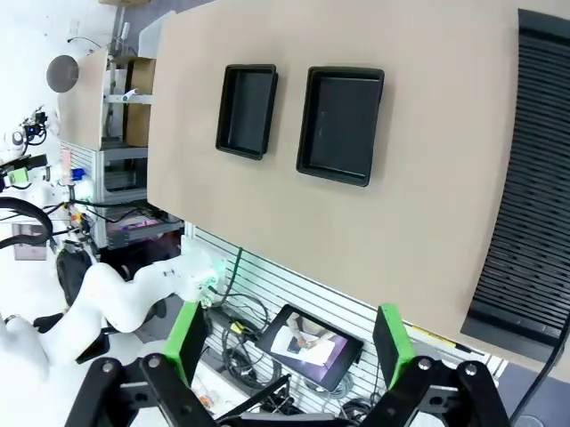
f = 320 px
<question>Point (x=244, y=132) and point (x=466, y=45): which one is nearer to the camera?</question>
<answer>point (x=466, y=45)</answer>
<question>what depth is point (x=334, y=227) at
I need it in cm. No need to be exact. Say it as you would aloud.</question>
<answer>fifty-seven centimetres</answer>
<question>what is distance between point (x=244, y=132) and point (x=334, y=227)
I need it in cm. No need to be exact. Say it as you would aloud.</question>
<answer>twenty-eight centimetres</answer>
